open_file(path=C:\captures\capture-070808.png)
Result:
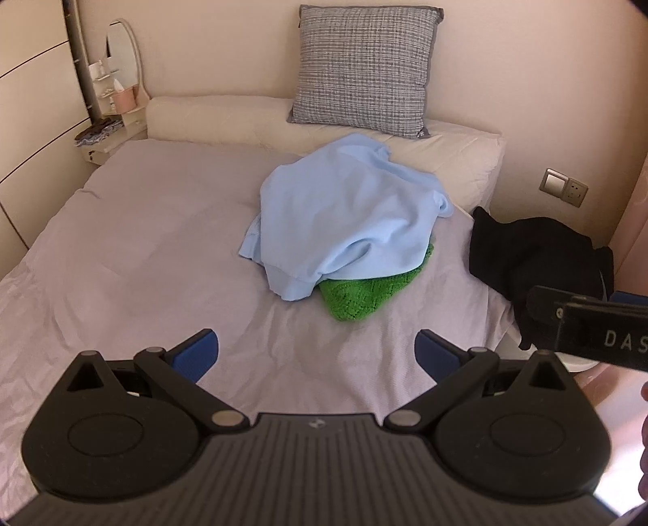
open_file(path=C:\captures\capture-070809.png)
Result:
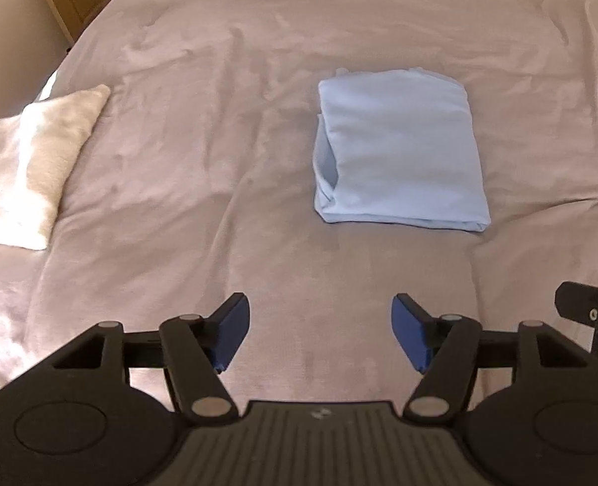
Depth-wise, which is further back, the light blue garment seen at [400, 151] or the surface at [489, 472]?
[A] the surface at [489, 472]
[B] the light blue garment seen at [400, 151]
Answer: B
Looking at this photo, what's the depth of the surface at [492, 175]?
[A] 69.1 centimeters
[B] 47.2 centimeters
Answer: B
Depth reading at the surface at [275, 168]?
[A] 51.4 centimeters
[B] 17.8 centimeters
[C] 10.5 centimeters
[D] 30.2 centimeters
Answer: A
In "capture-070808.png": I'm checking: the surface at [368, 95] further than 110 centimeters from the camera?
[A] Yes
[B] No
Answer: B
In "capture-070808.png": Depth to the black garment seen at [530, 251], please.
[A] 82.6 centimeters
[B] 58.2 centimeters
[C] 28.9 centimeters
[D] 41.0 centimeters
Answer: B
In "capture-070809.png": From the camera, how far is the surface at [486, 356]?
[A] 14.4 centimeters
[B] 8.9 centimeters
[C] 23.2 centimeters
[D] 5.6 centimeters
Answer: B
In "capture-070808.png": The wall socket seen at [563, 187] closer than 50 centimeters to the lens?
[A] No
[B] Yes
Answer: A
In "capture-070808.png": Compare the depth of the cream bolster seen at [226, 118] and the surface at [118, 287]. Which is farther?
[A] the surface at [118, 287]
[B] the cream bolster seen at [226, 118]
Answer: B
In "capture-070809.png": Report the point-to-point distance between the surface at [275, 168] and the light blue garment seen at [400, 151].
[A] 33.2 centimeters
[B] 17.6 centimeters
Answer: B
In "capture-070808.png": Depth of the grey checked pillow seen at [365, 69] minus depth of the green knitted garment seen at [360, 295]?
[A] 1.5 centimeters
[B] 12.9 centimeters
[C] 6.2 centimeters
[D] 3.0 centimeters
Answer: B
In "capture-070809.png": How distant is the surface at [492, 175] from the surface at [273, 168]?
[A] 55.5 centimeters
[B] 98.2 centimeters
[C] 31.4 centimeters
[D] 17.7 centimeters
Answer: C
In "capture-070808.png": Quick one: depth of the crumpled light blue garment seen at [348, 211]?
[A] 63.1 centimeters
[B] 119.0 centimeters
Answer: A
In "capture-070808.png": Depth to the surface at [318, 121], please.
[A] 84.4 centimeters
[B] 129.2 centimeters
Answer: A
